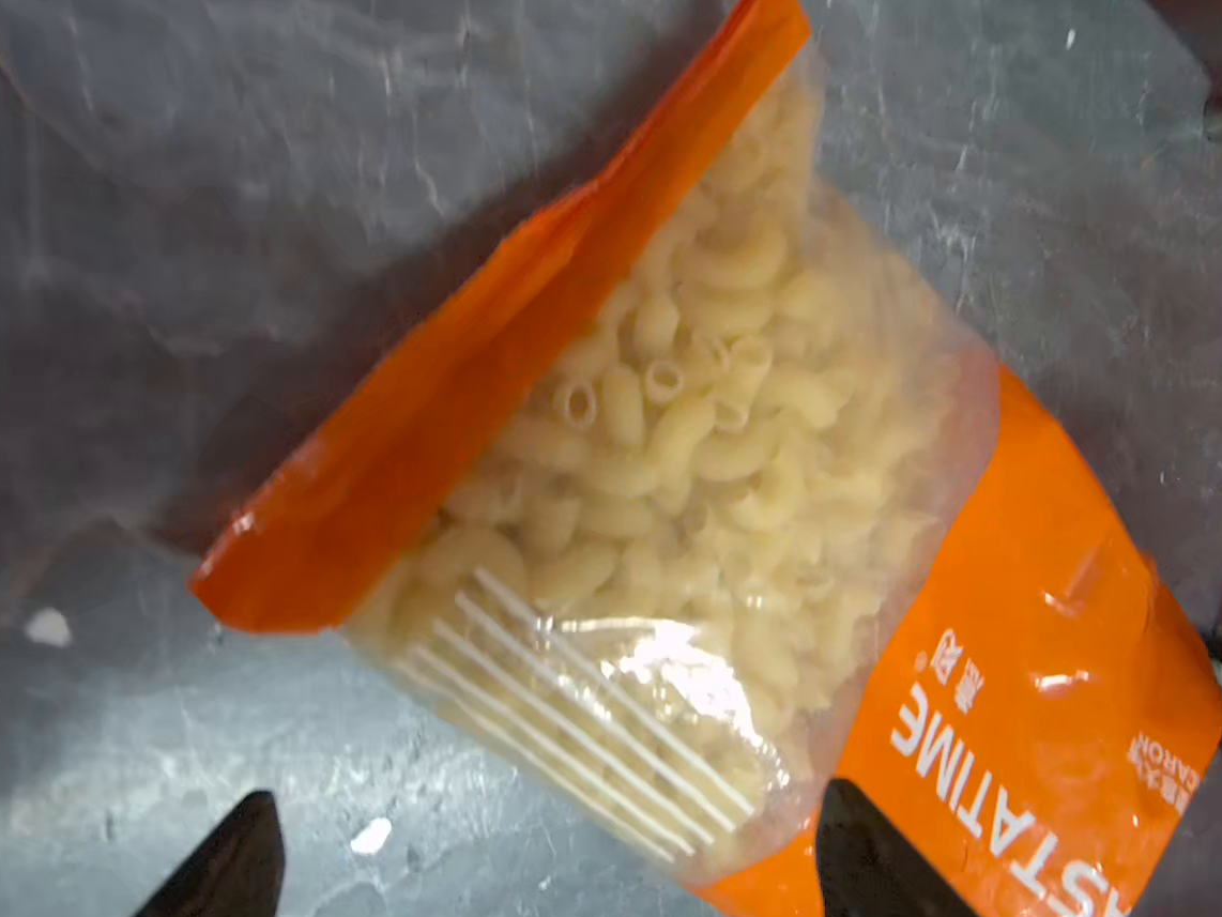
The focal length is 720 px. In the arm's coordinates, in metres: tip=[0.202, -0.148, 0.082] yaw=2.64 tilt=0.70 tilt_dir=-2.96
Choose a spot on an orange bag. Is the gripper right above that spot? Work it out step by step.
Orange bag: at (689, 514)
Going straight down, the gripper lands at: (398, 693)
Offset right in the picture ≈ 0.058 m
Offset up in the picture ≈ 0.029 m
Picture right, in the arm's axes = (cos(yaw), sin(yaw)) = (cos(2.64), sin(2.64)) = (-0.877, 0.481)
Picture up, in the arm's axes = (-sin(yaw), cos(yaw)) = (-0.481, -0.877)
Move = offset right × picture right + offset up × picture up = 0.058 × (-0.877, 0.481) + 0.029 × (-0.481, -0.877) = (-0.065, 0.002) m
Goal = tip + move = (0.202, -0.148) + (-0.065, 0.002) = (0.137, -0.146) m
Length of the move = √((-0.065)² + 0.002²) = 0.065 m
Lined up (within 0.02 m)? 0.065 ≥ 0.02, so no
